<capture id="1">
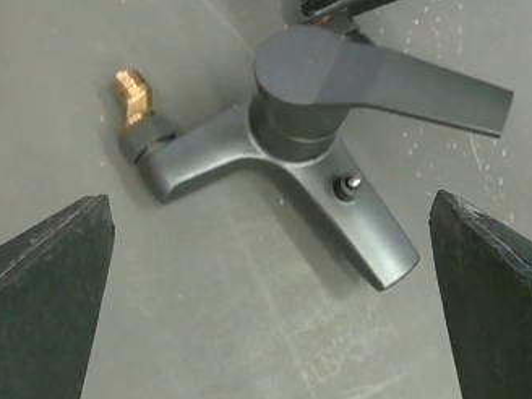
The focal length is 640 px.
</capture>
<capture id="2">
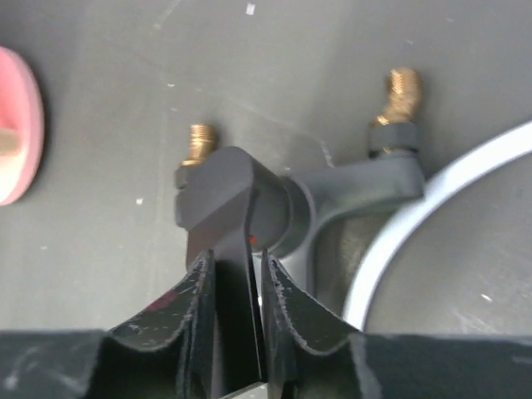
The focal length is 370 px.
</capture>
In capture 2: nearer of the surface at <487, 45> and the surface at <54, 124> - The surface at <487, 45>.
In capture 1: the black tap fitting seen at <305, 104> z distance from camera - 30.1 centimeters.
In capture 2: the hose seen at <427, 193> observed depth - 21.6 centimeters.
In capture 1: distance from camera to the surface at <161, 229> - 36.4 centimeters.
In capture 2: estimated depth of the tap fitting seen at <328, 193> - 19.6 centimeters.
